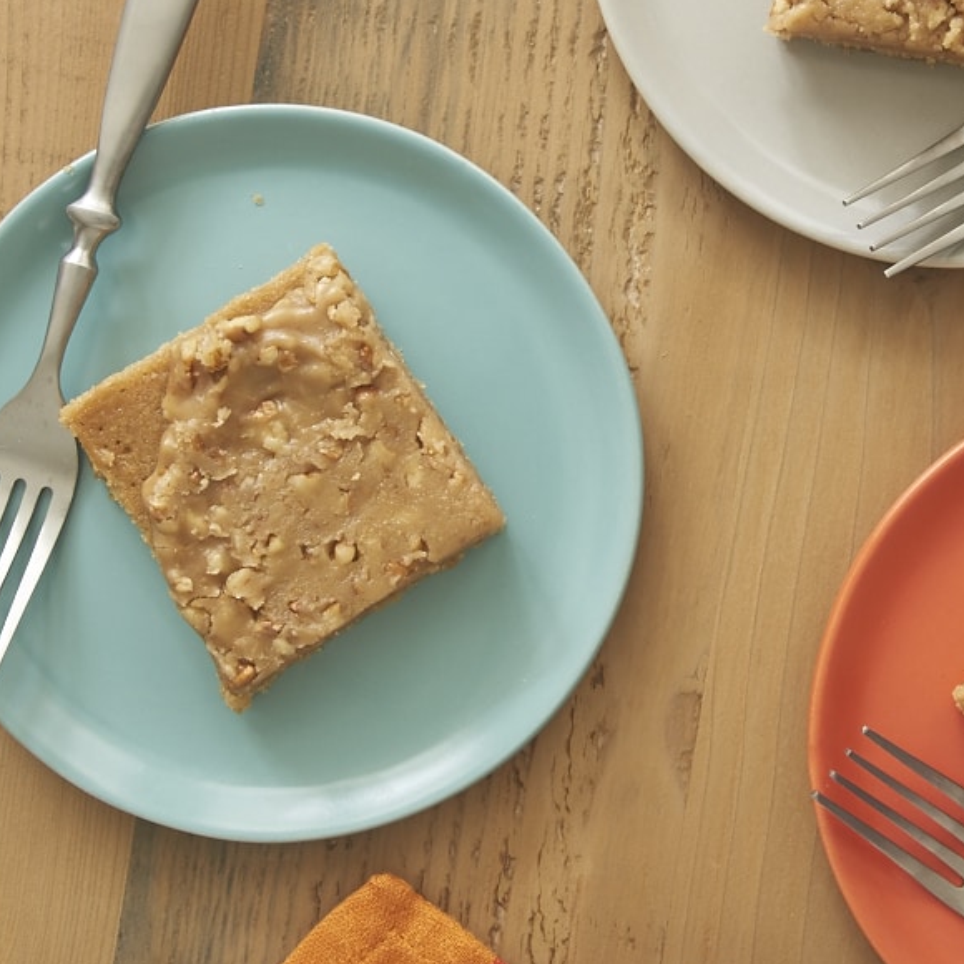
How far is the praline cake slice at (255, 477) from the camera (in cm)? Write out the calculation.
Edges: (188, 331), (367, 615)
Actual span ≈ 7.6 cm
Span in the image = √((367 - 188)² + (615 - 331)²) = 336 px
Focal length ≈ 3290 px
Distance from the camera = focal length · actual span / span in the image = 3290 · 7.6 / 336 = 74.4 cm
